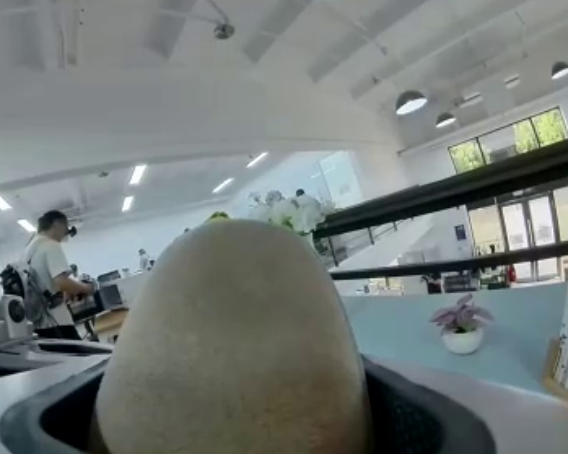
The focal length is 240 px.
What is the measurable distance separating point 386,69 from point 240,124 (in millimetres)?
3596

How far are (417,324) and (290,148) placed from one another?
12.886 feet

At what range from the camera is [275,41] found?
3262mm

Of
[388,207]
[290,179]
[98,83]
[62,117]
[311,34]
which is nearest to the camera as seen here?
[388,207]

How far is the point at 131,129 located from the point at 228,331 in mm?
2916

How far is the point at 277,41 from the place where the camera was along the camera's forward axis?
328.5 cm

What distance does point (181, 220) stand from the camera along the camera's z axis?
5437 millimetres

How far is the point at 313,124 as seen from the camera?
439.5cm

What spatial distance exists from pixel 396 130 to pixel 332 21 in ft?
13.087

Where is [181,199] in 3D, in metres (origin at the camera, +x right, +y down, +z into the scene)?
(-2.306, -0.646, 5.234)

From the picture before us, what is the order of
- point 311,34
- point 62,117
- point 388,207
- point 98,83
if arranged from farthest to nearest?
point 311,34
point 98,83
point 62,117
point 388,207

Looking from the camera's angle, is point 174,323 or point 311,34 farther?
point 311,34

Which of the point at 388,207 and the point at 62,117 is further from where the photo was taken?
the point at 62,117

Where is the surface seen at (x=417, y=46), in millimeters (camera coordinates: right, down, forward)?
(2678, -3412, 3994)

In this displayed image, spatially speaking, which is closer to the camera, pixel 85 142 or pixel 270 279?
pixel 270 279

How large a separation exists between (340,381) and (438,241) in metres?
6.896

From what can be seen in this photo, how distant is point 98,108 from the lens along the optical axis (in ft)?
6.603

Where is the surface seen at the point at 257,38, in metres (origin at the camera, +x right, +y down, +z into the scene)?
(-0.279, -2.761, 3.107)

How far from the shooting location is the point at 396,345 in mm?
424

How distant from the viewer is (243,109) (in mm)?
3365

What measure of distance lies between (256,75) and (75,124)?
2858mm

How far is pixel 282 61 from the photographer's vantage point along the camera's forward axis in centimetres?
378.8

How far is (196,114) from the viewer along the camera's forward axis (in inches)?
111.37
